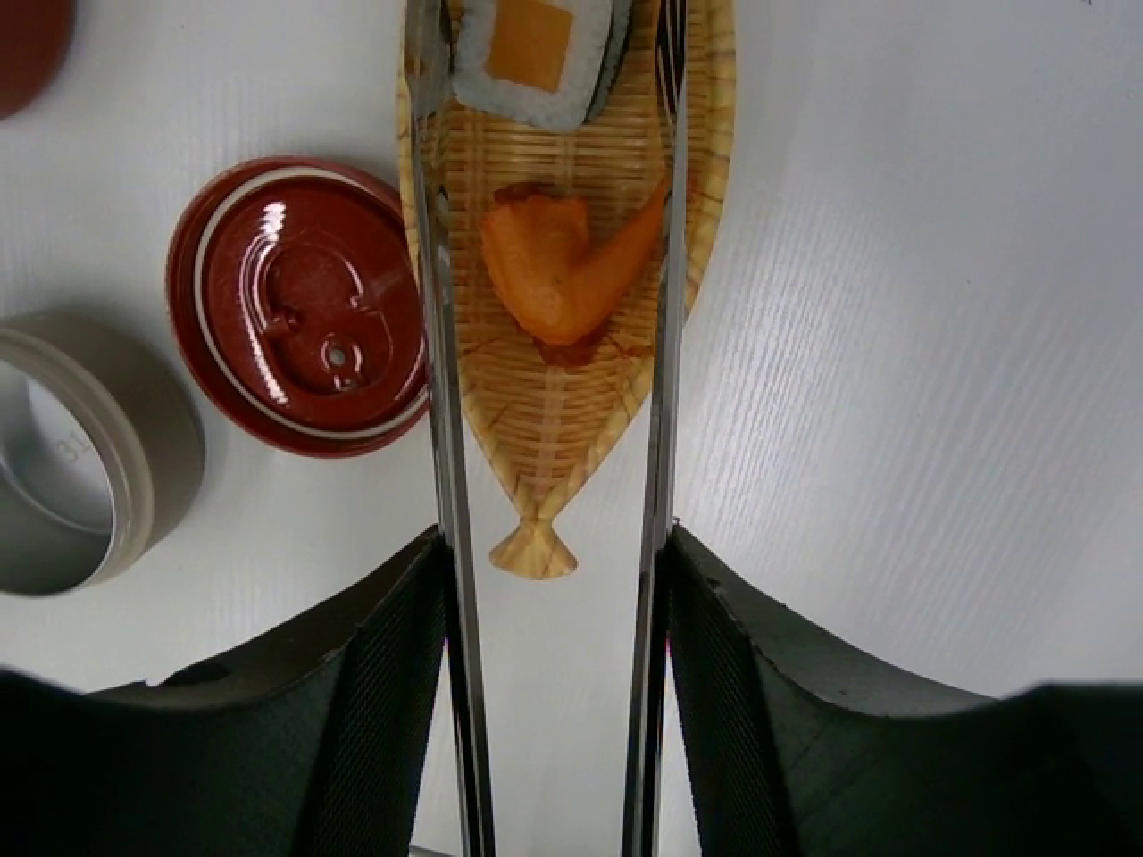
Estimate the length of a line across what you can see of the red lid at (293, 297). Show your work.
Real size ~ 11.7 cm
Edge pixels: (273, 157), (316, 454)
Size in the image = sqrt((316 - 273)**2 + (454 - 157)**2) = 300 px
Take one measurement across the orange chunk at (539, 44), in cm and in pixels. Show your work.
Real size ~ 2.1 cm
Edge pixels: (493, 35), (567, 50)
Size in the image = sqrt((567 - 493)**2 + (50 - 35)**2) = 76 px
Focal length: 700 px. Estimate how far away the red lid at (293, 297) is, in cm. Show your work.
Distance = focal length * real size / size in the image = 700 * 11.7 / 300 = 27.3 cm
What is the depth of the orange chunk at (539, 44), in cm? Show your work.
Distance = focal length * real size / size in the image = 700 * 2.1 / 76 = 19.3 cm
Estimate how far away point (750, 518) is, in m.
0.29
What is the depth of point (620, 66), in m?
0.23
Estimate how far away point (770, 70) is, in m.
0.23
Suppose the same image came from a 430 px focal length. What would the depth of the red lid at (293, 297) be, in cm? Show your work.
Distance = focal length * real size / size in the image = 430 * 11.7 / 300 = 16.8 cm
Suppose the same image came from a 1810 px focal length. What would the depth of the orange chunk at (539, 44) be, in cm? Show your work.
Distance = focal length * real size / size in the image = 1810 * 2.1 / 76 = 50.0 cm
